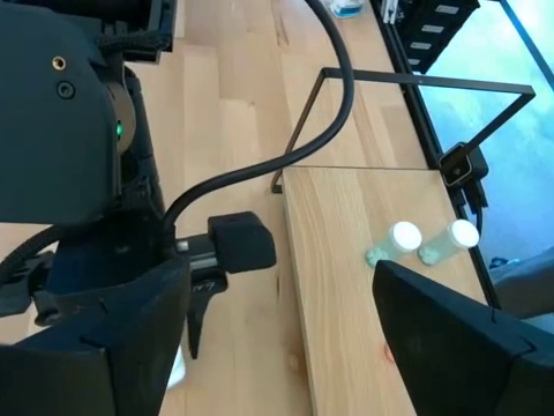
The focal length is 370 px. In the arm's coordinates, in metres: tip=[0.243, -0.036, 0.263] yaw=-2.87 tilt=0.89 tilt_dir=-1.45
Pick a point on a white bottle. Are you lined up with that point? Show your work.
White bottle: pixel (457, 238)
Spot straight below the gripper: (209, 381)
Offset right in the image ~ 0.208 m
Offset up in the image ~ 0.108 m
Image right, in the arm's axes = (cos(yaw), sin(yaw)) = (cos(-2.87), sin(-2.87)) = (-0.963, -0.268)
Image up, in the arm's axes = (-sin(yaw), cos(yaw)) = (0.268, -0.963)
Move = offset right * image right + offset up * image up = 0.208 * (-0.963, -0.268) + 0.108 * (0.268, -0.963) = (-0.171, -0.160) m
New position = tip + move = (0.243, -0.036) + (-0.171, -0.160) = (0.072, -0.196) m
Distance to move = sqrt((-0.171)**2 + (-0.160)**2) = 0.234 m
Lined up (within 0.02 m)? 0.234 >= 0.02, so no
